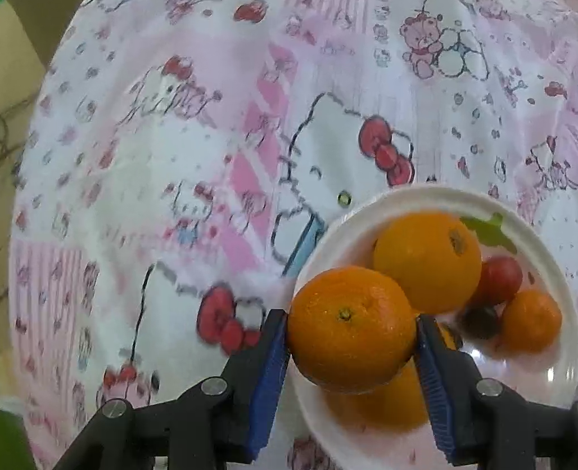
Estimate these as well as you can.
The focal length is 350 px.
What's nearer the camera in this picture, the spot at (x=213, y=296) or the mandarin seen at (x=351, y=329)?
The mandarin seen at (x=351, y=329) is in front.
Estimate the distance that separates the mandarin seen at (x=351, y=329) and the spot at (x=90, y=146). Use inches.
It comes to 8.7 in.
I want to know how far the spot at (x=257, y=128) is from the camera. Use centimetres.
The spot at (x=257, y=128) sits about 21.7 cm away.
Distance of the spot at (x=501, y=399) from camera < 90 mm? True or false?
True.
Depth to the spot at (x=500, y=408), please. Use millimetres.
The camera is 61 mm from the spot at (x=500, y=408).
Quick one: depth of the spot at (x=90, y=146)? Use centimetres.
Around 21.7 cm.
